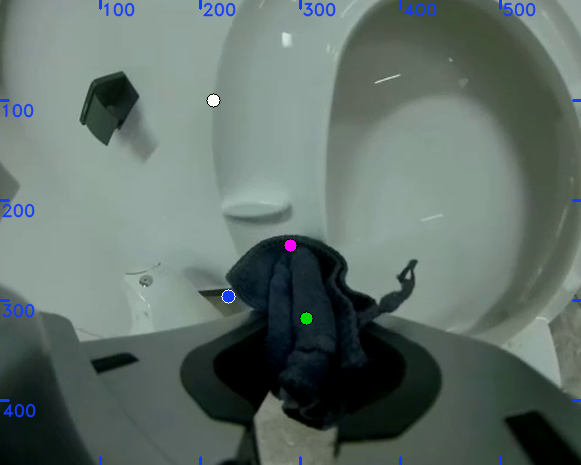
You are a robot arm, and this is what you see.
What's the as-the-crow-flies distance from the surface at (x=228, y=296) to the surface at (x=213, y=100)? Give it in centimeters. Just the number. 112.9
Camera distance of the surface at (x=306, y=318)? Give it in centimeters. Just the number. 6.5
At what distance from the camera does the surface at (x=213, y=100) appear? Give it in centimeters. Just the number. 34.4
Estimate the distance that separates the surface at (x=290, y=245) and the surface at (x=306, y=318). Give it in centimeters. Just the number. 4.1
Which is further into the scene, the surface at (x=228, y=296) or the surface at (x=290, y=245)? surface at (x=228, y=296)
